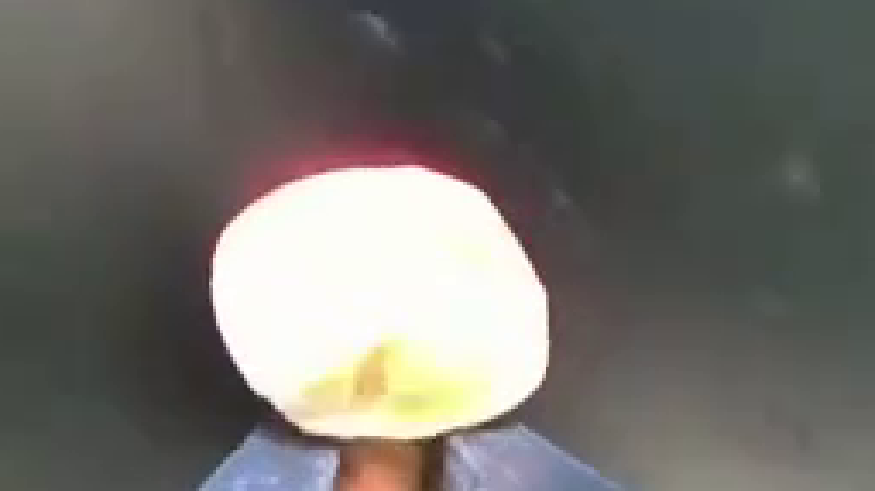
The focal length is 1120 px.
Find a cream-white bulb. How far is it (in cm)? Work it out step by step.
Location: (379, 300)
Opposite edges: (214, 302), (547, 302)
Size in the image = 547 - 214 = 333 px
Actual size ≈ 3.1 cm
Depth = focal length * actual size / size in the image = 1120 * 3.1 / 333 = 10.4 cm
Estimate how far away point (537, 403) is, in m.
0.114
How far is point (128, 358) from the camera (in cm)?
11.5
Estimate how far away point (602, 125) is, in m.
0.107
